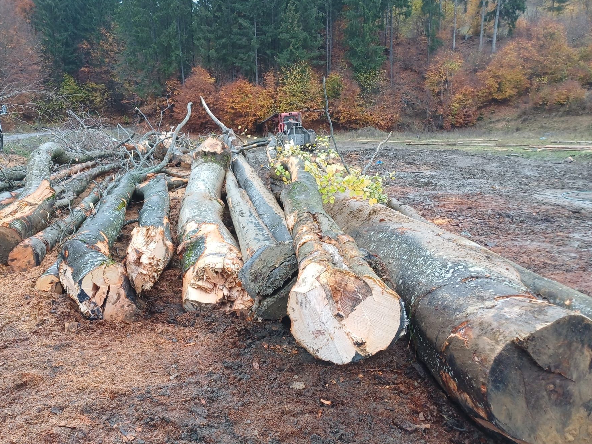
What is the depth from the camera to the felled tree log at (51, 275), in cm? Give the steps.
Edge pixels: (56, 261), (56, 293)
Physical size parallel to the image plane ≈ 30.5 cm
Apparent size = 293 - 261 = 32 px
Focal length ≈ 400 px
Distance = focal length * physical size / apparent size = 400 * 30.5 / 32 = 381.2 cm
